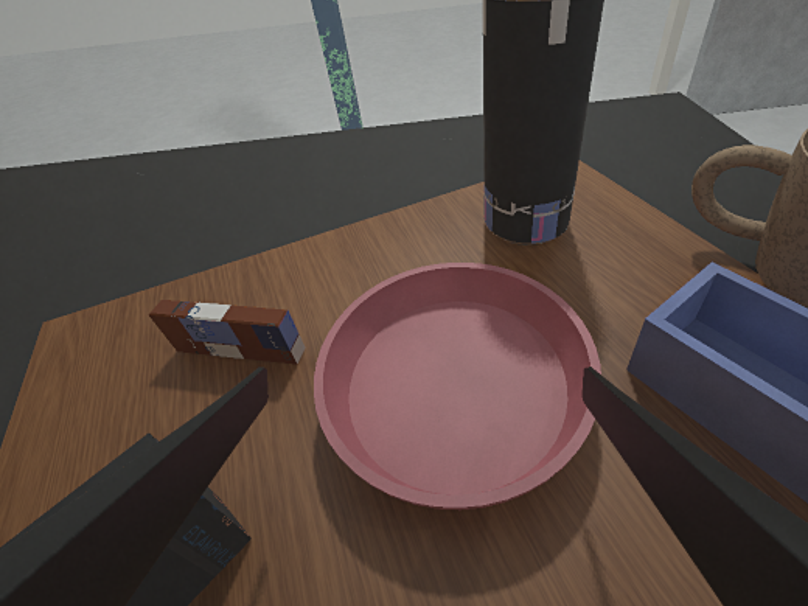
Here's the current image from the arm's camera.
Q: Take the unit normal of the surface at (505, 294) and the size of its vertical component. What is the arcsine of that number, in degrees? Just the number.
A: 22
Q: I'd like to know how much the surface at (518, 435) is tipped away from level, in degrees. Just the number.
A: 0
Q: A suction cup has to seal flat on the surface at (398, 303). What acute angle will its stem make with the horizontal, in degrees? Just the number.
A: 23
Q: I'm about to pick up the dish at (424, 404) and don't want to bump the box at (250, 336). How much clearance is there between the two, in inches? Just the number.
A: 0.8
